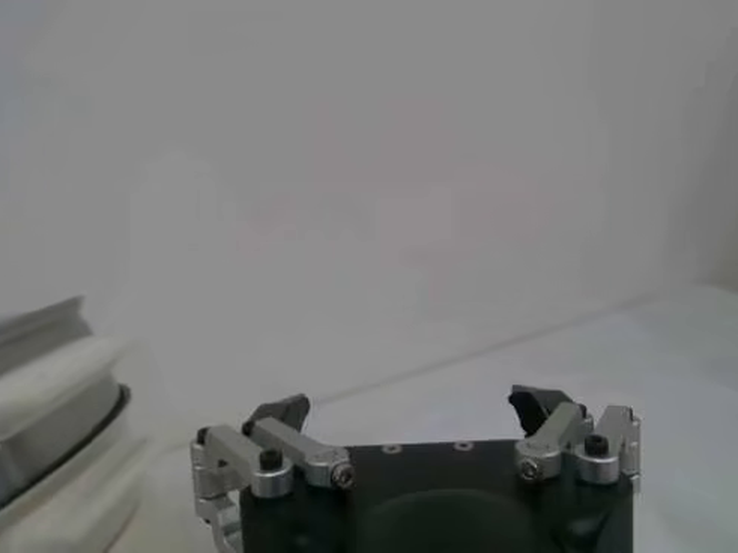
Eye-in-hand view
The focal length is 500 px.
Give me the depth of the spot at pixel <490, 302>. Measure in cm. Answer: Roughly 55.2 cm
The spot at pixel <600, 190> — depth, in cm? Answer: Roughly 50.7 cm
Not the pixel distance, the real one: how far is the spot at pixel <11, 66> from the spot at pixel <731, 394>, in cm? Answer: Roughly 72.5 cm
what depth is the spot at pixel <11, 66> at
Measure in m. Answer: Roughly 0.533 m
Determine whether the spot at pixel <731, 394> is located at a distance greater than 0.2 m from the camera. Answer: Yes
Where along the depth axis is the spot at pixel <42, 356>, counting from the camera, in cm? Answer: Roughly 26.8 cm
